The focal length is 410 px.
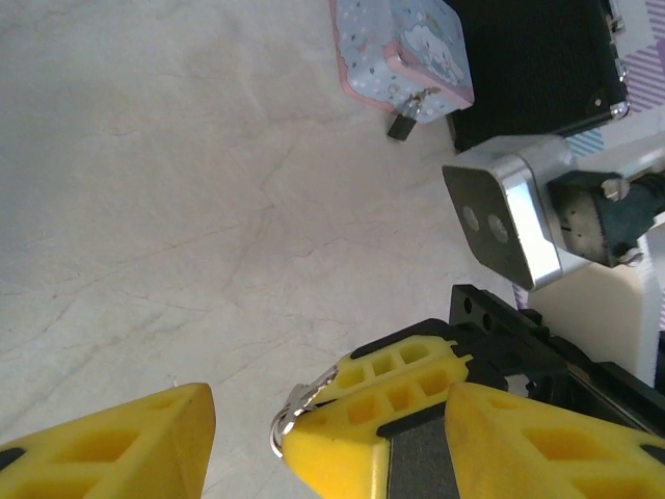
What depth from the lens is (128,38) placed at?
28.1cm

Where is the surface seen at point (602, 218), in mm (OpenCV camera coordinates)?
(67, -8, 98)

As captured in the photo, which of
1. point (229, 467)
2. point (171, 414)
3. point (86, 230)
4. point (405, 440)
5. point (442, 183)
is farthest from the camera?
point (442, 183)

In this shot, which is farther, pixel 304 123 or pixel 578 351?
pixel 304 123

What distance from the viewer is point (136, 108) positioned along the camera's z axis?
276 millimetres

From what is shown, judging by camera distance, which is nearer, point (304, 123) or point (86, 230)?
point (86, 230)

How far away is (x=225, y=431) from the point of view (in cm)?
27.8

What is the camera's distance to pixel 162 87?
293 millimetres

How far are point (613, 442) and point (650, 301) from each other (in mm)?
65

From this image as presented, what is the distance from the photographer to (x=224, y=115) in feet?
1.074

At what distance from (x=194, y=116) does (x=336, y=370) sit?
24.0cm

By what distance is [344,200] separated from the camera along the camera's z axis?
0.413 meters

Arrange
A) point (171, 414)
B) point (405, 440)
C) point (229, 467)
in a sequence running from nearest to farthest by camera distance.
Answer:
point (171, 414)
point (405, 440)
point (229, 467)

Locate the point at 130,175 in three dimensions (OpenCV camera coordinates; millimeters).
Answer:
(-128, -49, 265)

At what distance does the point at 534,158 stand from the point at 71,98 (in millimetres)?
263

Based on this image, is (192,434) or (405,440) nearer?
(192,434)

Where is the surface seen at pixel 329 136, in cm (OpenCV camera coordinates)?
(0.3, -11.6, 41.6)

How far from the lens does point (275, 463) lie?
30.2 centimetres

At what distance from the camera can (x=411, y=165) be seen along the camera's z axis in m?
0.520

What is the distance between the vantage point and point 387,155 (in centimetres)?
48.5

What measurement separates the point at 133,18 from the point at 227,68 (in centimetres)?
7.6

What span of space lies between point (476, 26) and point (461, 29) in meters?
0.047

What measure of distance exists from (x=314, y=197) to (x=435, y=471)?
296 millimetres
